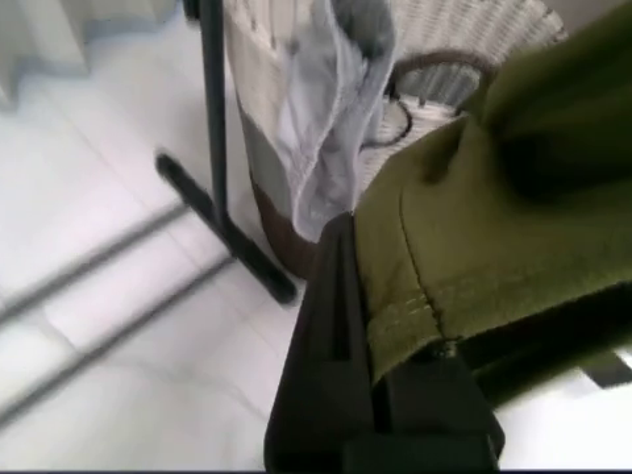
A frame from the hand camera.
How far away from the viewer does the point at (5, 320) sit, in centimetres? Reply in plain English. I'd say 69.8 cm.
Tell me which of the point at (44, 45) and the point at (265, 179) is more distant from the lens. Reply in plain English. The point at (44, 45) is deeper.
Camera-wise, the point at (408, 33) or the point at (11, 219), which is closer? Reply in plain English. Pretty sure it's the point at (408, 33).
I'm wondering how far the point at (63, 28) is from the point at (44, 45). [centimetres] Reply in plain English. Around 7.0 cm.
Depth of the point at (63, 28) from the viewer, in centimetres? Reply in plain English. 92.2 cm, roughly.
Looking at this photo, what's the depth of the point at (144, 190), in centimetres? Reply in plain English. 87.1 cm or so.
Now find how far the point at (144, 190) is from the point at (408, 33). [centimetres] Reply in plain English. About 58.2 cm.
